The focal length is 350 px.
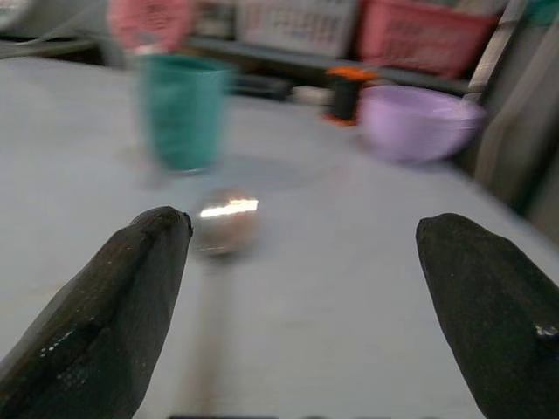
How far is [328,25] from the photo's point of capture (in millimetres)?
680

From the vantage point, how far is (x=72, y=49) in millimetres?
844

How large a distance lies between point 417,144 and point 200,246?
0.322 meters

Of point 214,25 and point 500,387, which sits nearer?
point 500,387

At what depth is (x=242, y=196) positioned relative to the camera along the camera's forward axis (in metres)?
0.245

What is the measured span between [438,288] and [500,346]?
0.079 ft

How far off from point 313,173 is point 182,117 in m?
0.146

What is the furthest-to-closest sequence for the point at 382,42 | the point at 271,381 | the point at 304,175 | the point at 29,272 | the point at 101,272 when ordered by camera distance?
the point at 382,42 → the point at 304,175 → the point at 29,272 → the point at 271,381 → the point at 101,272

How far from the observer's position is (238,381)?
0.491 ft

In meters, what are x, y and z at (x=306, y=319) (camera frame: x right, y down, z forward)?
(0.014, 0.061, 0.185)

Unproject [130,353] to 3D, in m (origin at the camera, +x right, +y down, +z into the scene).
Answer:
(-0.027, 0.027, 0.064)

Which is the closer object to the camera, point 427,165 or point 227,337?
point 227,337

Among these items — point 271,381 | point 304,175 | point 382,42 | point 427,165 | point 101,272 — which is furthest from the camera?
point 382,42

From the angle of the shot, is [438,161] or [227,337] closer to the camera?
[227,337]

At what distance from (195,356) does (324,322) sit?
0.068 meters

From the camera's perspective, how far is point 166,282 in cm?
8.1

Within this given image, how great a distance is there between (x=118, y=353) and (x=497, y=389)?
0.070 meters

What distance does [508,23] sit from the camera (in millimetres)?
693

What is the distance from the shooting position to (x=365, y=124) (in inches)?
19.20

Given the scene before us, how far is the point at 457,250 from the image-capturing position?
8.0 centimetres

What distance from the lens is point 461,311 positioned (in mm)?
77

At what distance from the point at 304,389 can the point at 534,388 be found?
109mm

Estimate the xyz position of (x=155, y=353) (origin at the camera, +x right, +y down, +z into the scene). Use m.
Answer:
(-0.027, 0.033, 0.076)
